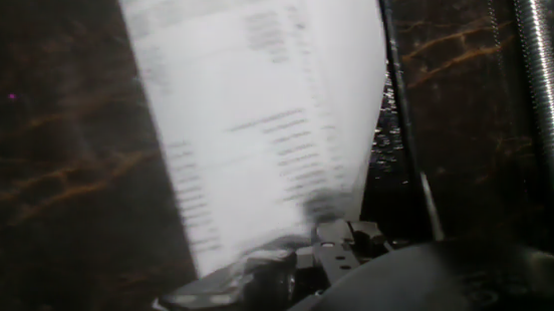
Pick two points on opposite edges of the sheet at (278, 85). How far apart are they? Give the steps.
Physical size: about 14.5 cm
Endpoints: (153, 121), (384, 55)
Size in the image = sqrt((384 - 153)^2 + (121 - 55)^2) = 240 px
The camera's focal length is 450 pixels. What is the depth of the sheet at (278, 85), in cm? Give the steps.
Depth = focal length * physical size / size in the image = 450 * 14.5 / 240 = 27.2 cm
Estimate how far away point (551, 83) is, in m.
0.259
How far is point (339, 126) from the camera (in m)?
0.274
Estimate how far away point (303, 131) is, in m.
0.275
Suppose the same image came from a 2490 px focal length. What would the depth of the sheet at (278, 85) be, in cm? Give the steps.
Depth = focal length * physical size / size in the image = 2490 * 14.5 / 240 = 150.4 cm
